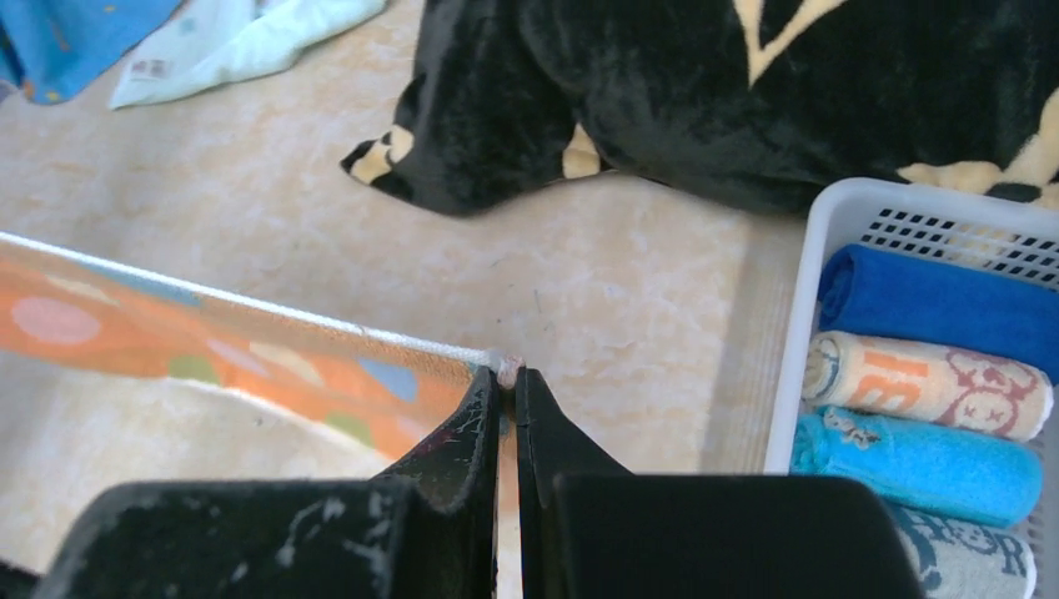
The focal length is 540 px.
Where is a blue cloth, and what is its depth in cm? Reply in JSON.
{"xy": [964, 474], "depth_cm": 34.1}
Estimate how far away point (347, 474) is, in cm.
45.3
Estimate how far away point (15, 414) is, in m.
0.509
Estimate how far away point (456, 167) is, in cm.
47.5
